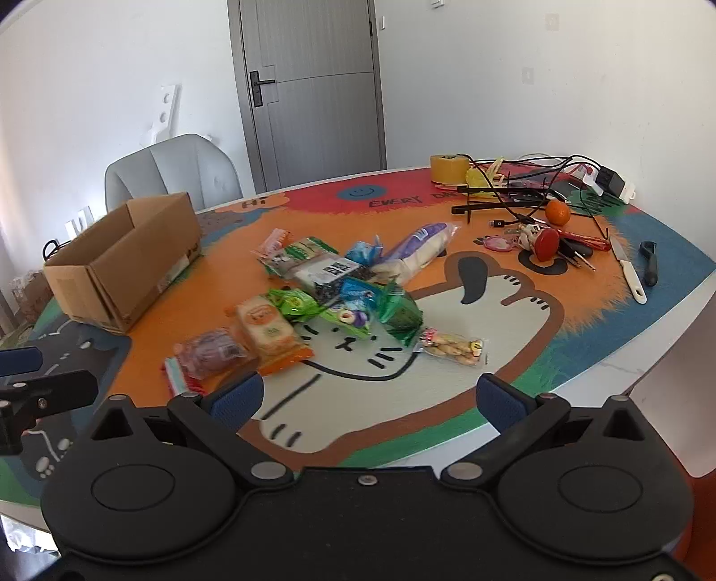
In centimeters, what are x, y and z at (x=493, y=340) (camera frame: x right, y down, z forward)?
(11.1, 4.0, 27.7)

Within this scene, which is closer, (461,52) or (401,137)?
(461,52)

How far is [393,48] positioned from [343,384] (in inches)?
73.46

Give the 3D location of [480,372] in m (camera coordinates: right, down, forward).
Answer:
(0.090, 0.061, 0.251)

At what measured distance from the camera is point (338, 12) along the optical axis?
1466 mm

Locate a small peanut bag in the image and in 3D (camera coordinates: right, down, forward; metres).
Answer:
(455, 348), at (0.069, 0.042, 0.254)

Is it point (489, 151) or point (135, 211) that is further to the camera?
point (489, 151)

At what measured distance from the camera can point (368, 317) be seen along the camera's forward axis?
0.292m

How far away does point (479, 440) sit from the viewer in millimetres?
202

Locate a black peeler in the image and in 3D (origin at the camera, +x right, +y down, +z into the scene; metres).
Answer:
(651, 267), at (0.375, -0.035, 0.320)

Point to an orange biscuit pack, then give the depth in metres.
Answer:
[269, 331], 0.272 metres

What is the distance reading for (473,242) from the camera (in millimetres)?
421

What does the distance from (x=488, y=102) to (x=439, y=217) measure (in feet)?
2.497

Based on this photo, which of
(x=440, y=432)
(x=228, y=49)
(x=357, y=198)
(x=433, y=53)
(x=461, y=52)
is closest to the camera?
(x=440, y=432)

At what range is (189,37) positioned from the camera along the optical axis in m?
1.282

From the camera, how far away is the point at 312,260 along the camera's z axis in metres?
0.362

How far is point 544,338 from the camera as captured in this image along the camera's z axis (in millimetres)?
271

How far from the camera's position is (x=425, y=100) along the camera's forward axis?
1347 millimetres

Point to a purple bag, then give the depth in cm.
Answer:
(209, 353), 25.6 cm

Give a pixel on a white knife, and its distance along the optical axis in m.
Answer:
(629, 272), 0.334 m

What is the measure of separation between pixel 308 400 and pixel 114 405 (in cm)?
18.2

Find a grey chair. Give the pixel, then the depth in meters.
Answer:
[175,165], 0.915 meters

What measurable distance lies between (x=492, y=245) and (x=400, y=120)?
5.188ft
